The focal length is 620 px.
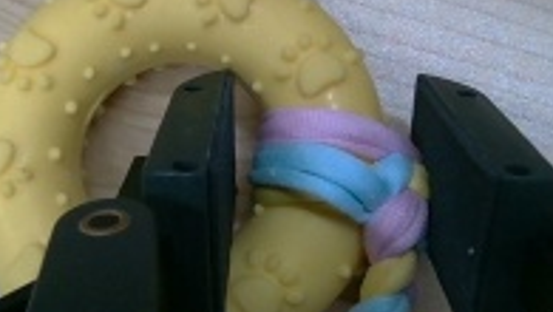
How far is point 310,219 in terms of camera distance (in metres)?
0.083

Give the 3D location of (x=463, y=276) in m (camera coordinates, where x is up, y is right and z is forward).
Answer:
(-0.015, 0.023, 0.078)

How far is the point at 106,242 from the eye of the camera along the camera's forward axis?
0.063 meters

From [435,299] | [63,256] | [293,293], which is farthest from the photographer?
[435,299]

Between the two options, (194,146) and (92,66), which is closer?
(194,146)

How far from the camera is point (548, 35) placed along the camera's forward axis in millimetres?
116

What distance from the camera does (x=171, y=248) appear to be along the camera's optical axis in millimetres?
70

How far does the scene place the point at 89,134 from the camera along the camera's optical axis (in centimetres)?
11.5

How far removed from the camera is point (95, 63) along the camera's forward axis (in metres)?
0.093

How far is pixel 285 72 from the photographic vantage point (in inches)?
3.39

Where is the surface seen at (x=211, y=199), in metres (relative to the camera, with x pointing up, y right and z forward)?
(-0.005, -0.007, 0.071)

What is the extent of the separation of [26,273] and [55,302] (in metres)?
0.031

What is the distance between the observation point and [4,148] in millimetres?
90

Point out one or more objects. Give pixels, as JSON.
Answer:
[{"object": "yellow rubber ring toy", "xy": [143, 117]}, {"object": "pastel braided rope", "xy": [355, 191]}]

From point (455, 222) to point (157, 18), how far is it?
4.9 cm

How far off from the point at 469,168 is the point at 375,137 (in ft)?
0.046

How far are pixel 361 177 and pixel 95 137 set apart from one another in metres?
0.056

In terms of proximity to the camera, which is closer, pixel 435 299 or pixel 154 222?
pixel 154 222
